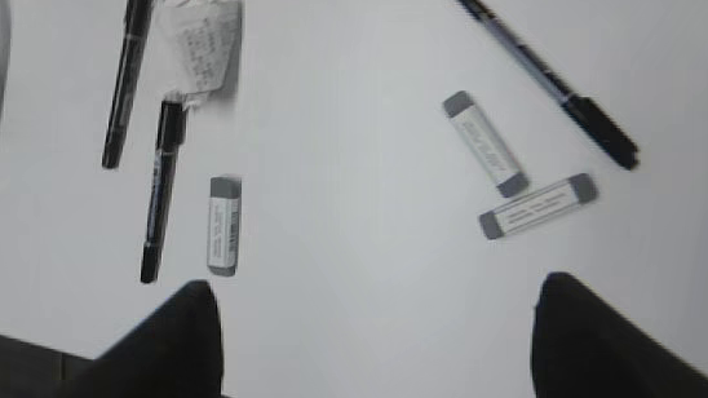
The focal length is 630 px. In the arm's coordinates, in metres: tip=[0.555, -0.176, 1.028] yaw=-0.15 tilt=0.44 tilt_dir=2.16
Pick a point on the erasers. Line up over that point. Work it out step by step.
Erasers: pixel (487, 142)
Going straight down, the gripper lands at: (502, 192)
Error right in the picture ≈ -0.008 m
Error up in the picture ≈ 0.028 m
Picture right, in the arm's axes = (cos(yaw), sin(yaw)) = (cos(-0.15), sin(-0.15)) = (0.989, -0.149)
Picture up, in the arm's axes = (-sin(yaw), cos(yaw)) = (0.149, 0.989)
Move = error right × picture right + error up × picture up = -0.008 × (0.989, -0.149) + 0.028 × (0.149, 0.989) = (-0.004, 0.029) m
Goal = tip + move = (0.555, -0.176) + (-0.004, 0.029) = (0.551, -0.147) m
Distance to move = √((-0.004)² + 0.029²) = 0.029 m
Already lined up (within 0.02 m)? 0.029 ≥ 0.02, so no
